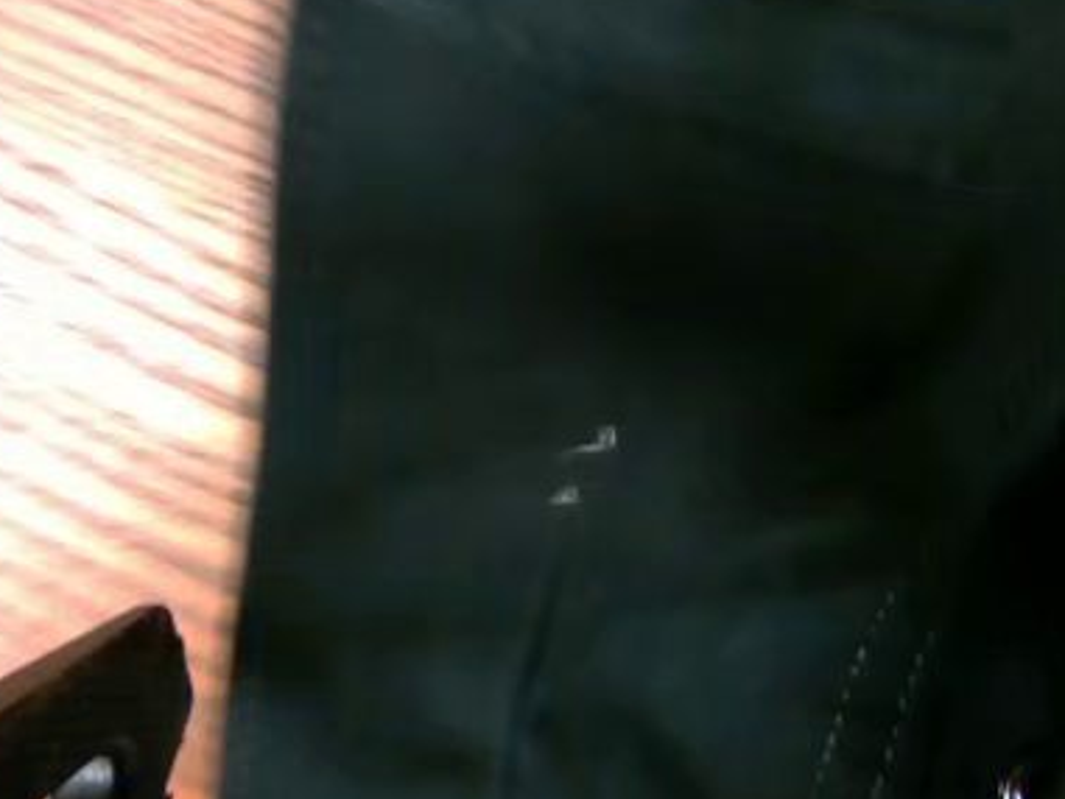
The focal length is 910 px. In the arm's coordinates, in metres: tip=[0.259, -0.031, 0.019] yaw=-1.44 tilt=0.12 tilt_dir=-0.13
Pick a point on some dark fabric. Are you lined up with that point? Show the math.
Dark fabric: pixel (837, 138)
Where the gripper would land: (618, 504)
Gap right in the picture: about 0.027 m
Gap up in the picture: about 0.049 m
Picture right, in the arm's axes = (cos(yaw), sin(yaw)) = (cos(-1.44), sin(-1.44)) = (0.130, -0.991)
Picture up, in the arm's axes = (-sin(yaw), cos(yaw)) = (0.991, 0.130)
Move = gap right * picture right + gap up * picture up = 0.027 * (0.130, -0.991) + 0.049 * (0.991, 0.130) = (0.052, -0.020) m
Goal = tip + move = (0.259, -0.031) + (0.052, -0.020) = (0.311, -0.051) m
Distance to move = sqrt(0.052^2 + (-0.020)^2) = 0.056 m
Lined up (within 0.02 m)? 0.056 >= 0.02, so no
